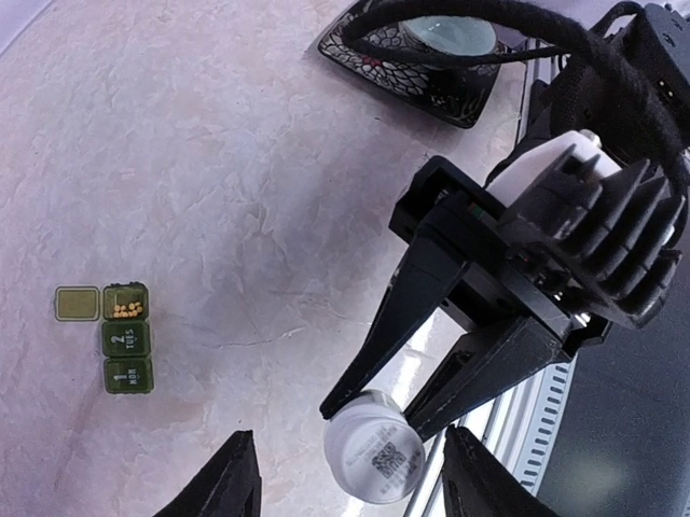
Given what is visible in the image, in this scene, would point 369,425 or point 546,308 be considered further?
point 546,308

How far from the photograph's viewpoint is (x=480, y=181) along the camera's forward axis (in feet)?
1.251

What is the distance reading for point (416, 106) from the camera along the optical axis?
1.213ft

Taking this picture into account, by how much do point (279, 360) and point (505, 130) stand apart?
35.5 cm

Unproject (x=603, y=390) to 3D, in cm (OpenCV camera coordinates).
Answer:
(28.4, 14.5, 33.7)

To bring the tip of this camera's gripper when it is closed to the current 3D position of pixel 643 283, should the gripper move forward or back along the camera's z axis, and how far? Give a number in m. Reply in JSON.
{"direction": "back", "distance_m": 0.043}

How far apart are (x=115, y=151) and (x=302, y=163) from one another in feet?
0.632

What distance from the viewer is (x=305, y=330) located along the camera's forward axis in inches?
12.23

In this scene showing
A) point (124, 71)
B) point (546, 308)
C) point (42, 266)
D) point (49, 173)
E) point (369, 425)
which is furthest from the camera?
point (124, 71)

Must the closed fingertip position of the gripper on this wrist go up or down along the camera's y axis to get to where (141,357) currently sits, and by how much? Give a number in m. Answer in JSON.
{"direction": "down", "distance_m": 0.026}

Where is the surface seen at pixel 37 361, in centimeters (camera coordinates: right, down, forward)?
(-28.1, 9.3, 25.8)

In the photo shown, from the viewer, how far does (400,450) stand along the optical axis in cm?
9.4

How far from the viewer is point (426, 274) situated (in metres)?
0.130

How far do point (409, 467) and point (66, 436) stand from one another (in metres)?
0.320

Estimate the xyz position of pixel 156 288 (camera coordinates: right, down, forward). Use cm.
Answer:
(-16.2, 2.5, 29.8)

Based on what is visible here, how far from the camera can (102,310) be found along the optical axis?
0.870 ft

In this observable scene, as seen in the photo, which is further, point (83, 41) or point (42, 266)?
point (83, 41)

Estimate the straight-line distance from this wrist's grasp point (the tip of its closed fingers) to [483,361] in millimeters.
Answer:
56

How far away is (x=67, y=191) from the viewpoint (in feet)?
1.002

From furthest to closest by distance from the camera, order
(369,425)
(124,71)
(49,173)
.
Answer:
1. (124,71)
2. (49,173)
3. (369,425)

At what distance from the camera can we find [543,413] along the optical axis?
0.320 m

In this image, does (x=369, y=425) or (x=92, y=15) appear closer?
(x=369, y=425)

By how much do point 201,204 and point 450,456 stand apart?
11.89 inches

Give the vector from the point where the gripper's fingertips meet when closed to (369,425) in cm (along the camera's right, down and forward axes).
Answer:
(0.5, -0.6, 0.2)

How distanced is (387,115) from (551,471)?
1.342 feet

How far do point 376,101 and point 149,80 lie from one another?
256 millimetres

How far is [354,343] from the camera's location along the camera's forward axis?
1.031 ft
